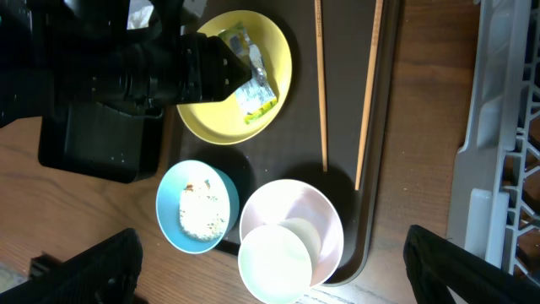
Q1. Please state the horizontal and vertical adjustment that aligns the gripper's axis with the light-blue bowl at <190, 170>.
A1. 0.111 meters to the left, then 0.114 meters down

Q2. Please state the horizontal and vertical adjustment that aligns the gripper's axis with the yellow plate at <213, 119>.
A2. 0.082 meters to the left, then 0.054 meters down

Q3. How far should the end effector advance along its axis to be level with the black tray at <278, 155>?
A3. Approximately 0.251 meters

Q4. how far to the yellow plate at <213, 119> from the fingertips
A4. Approximately 0.326 meters

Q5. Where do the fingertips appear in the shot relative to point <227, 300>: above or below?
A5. Above

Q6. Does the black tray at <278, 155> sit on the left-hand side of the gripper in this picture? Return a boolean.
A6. False

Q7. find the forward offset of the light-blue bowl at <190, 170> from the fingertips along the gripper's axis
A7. Approximately 0.267 meters

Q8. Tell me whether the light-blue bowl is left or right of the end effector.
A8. Left

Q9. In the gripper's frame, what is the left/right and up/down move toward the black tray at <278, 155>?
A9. 0.013 meters to the right, then 0.083 meters down

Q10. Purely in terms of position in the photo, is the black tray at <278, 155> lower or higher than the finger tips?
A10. Higher

